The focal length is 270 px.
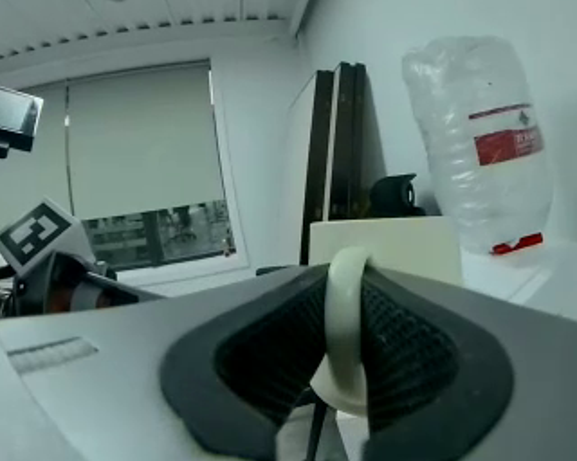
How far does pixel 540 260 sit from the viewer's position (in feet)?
1.30

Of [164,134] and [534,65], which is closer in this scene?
[534,65]

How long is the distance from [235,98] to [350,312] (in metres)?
2.77

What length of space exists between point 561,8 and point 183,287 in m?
3.25

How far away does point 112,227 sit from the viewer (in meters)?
2.71

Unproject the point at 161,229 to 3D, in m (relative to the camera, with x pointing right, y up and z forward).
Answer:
(-1.263, -0.039, 2.793)

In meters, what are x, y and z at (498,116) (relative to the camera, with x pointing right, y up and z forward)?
(0.367, 0.179, 0.360)

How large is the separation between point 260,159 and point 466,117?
91.92 inches

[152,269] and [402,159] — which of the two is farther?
[152,269]

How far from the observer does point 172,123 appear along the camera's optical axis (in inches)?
102.14

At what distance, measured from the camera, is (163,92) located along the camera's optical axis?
8.295 feet

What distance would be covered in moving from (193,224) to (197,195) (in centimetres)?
28.9

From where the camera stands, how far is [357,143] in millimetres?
1484

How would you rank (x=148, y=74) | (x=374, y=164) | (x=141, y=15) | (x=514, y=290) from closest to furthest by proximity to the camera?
(x=514, y=290) → (x=374, y=164) → (x=141, y=15) → (x=148, y=74)

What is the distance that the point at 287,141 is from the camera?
7.337 feet

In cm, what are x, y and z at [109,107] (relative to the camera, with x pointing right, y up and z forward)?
(-189.7, 109.8, 247.4)

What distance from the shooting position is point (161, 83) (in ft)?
8.23

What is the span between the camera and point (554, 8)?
331 mm

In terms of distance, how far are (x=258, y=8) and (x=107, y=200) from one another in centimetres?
245.3

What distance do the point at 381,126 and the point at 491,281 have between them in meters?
1.24

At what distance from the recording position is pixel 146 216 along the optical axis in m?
2.75

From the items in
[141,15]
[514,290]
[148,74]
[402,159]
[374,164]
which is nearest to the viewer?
[514,290]

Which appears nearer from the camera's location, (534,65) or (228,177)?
(534,65)
